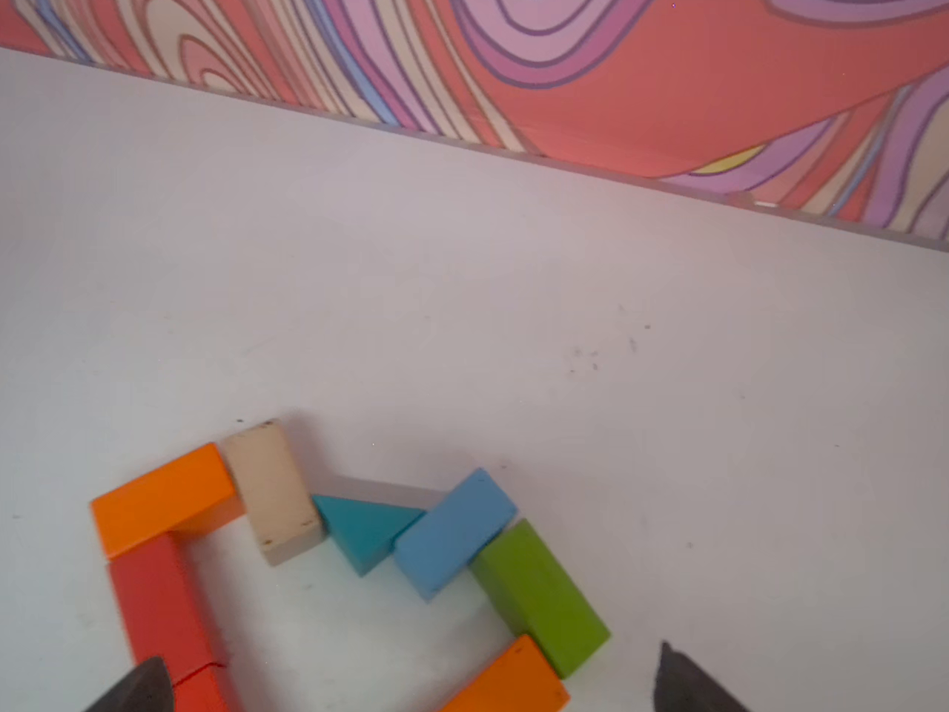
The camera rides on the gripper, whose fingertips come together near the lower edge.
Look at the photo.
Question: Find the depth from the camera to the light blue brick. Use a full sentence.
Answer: The z-distance from the camera to the light blue brick is 23.8 cm.

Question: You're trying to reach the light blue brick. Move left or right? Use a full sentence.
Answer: To center on the light blue brick, the arm must translate right.

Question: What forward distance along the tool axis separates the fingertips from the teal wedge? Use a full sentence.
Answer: The remaining forward travel before the fingers are even with the teal wedge is 12.1 cm.

